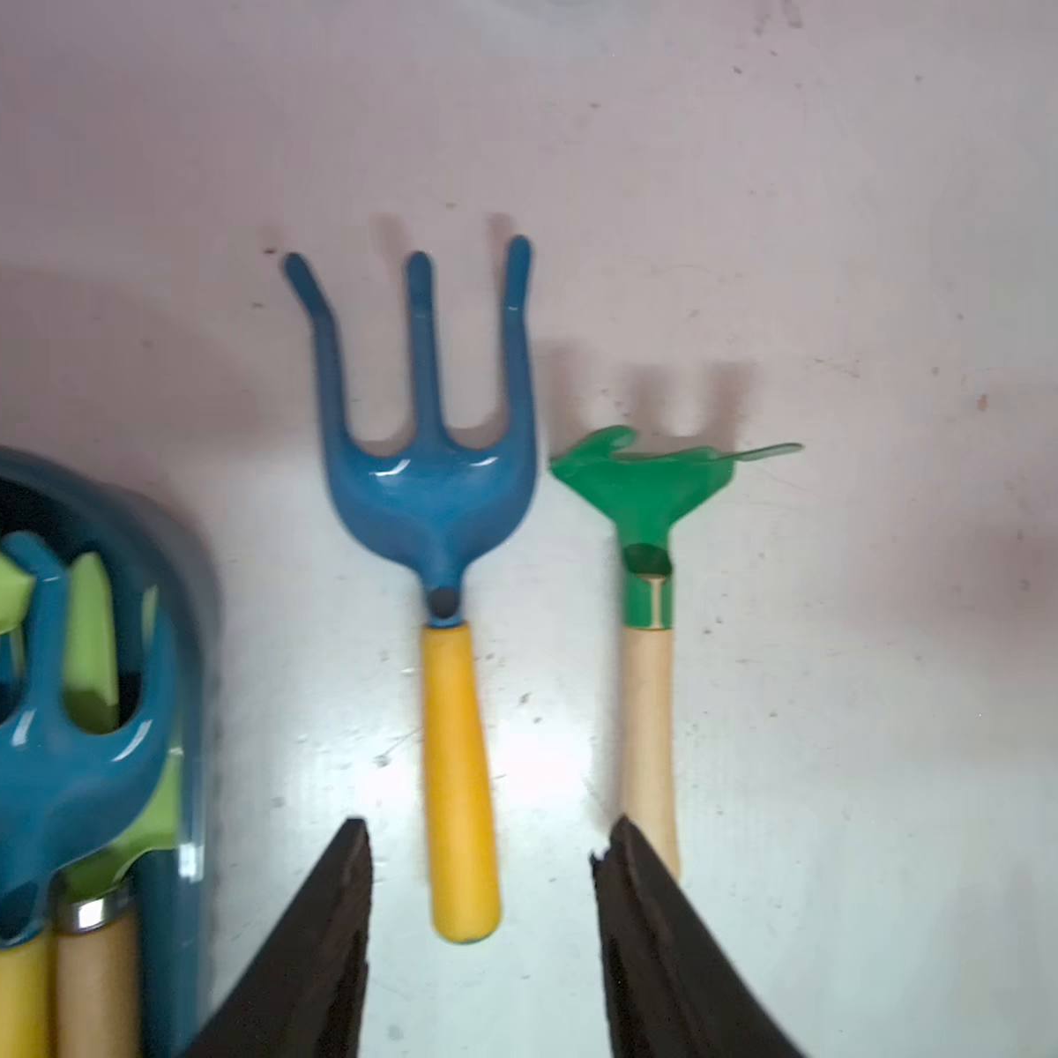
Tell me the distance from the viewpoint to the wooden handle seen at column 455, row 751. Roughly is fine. 20 cm
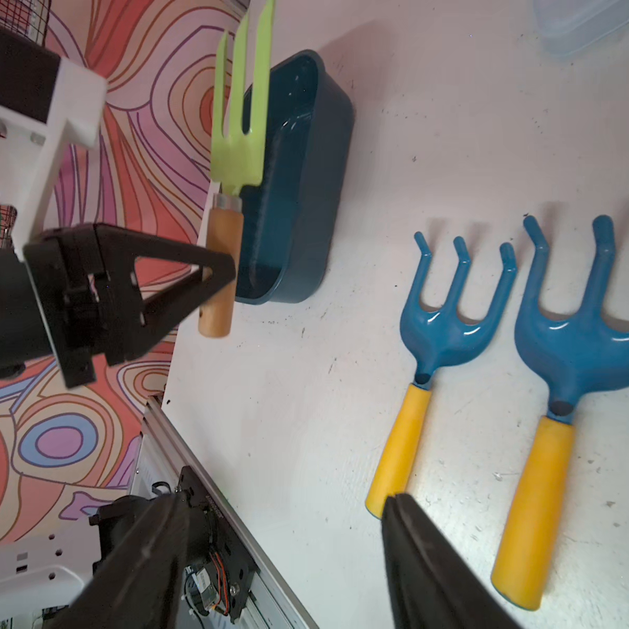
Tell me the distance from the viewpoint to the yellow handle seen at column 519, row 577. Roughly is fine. 20 cm
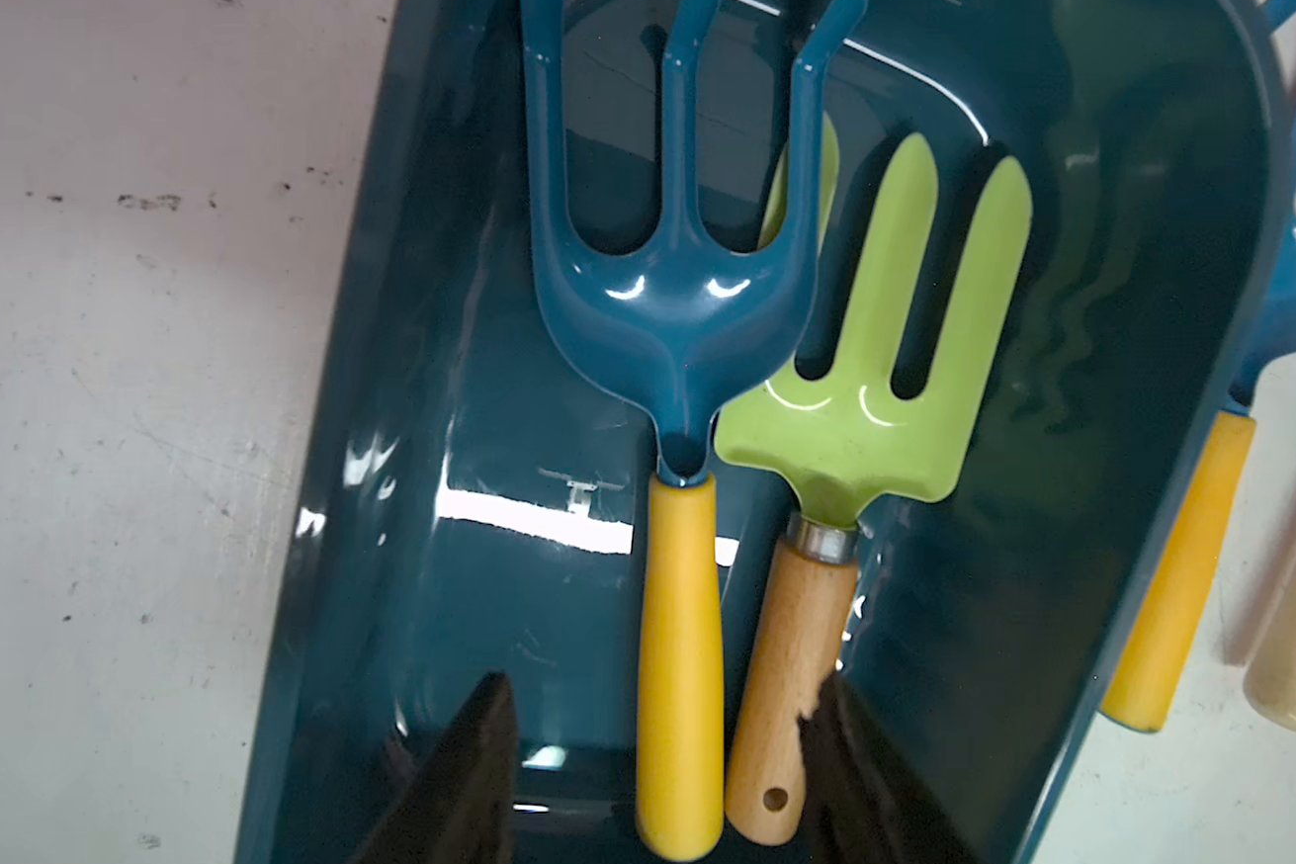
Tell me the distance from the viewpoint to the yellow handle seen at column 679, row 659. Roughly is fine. 17 cm
